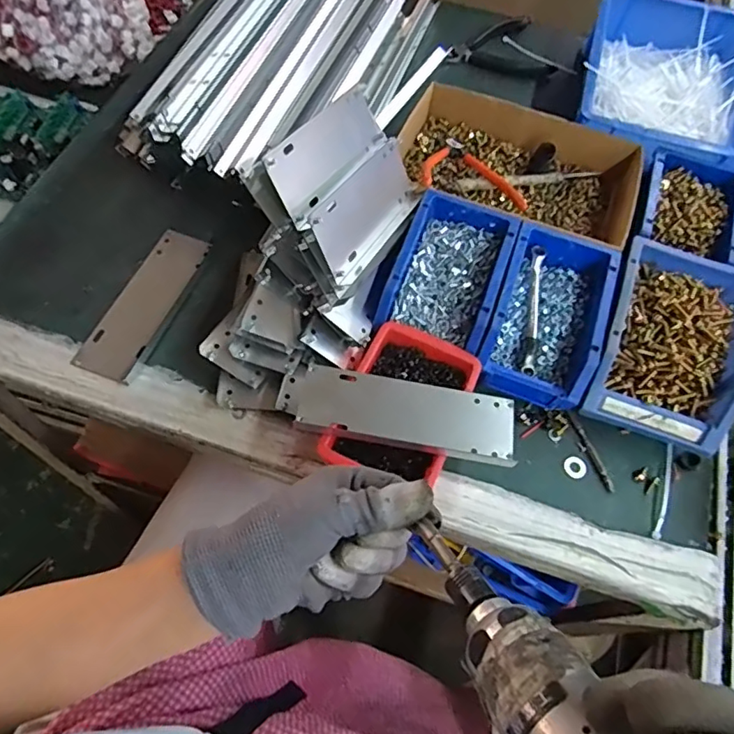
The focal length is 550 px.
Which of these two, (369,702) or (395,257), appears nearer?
(395,257)

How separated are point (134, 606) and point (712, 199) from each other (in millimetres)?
670

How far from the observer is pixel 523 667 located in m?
0.204

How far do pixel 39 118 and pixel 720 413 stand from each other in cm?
85.3

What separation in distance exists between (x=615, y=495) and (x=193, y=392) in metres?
0.401

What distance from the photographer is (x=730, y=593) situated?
49.3 centimetres

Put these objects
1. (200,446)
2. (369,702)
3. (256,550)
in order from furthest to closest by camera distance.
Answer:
(369,702) > (200,446) > (256,550)

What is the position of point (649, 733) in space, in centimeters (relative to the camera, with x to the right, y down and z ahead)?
(8.3, 10.8, 16.1)

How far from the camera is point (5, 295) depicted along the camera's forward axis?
542 mm

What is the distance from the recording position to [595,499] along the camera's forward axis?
497 mm

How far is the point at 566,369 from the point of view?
1.741 feet

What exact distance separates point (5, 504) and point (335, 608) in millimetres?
762

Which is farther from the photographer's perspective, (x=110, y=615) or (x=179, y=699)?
(x=179, y=699)

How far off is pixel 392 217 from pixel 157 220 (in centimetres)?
26.3

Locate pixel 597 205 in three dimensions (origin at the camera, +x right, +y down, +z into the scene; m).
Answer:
(0.274, -0.192, 0.649)

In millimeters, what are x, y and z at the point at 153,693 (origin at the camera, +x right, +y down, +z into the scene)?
(-189, 289, 484)

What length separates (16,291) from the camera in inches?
21.52

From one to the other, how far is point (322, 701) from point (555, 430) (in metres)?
0.434

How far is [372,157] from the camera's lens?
53.2 cm

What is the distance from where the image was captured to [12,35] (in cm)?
72.3

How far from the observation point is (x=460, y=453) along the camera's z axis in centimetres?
44.4

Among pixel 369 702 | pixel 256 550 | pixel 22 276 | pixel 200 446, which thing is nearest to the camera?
pixel 256 550

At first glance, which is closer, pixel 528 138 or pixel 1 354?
pixel 1 354
